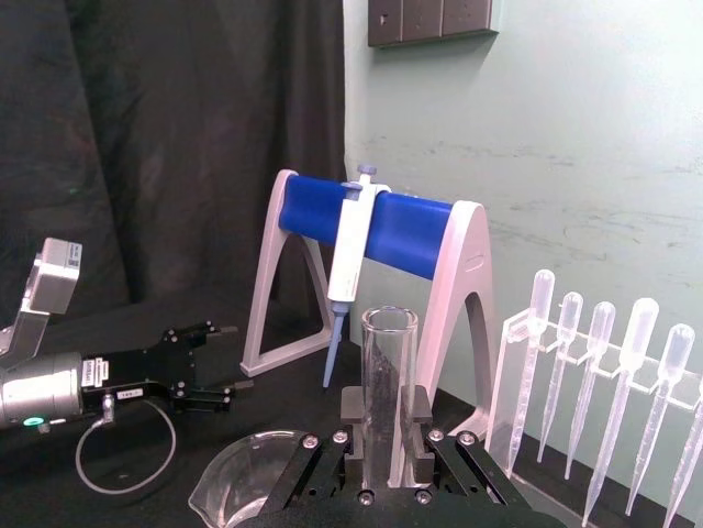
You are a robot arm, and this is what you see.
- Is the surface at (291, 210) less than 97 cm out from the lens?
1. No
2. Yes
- 2
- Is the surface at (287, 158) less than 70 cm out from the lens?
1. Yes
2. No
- 2
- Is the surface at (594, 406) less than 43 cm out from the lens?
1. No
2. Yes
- 1
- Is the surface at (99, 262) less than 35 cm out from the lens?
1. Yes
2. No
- 2
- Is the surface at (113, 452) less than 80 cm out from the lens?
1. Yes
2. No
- 1
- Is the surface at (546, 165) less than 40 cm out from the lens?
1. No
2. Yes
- 1
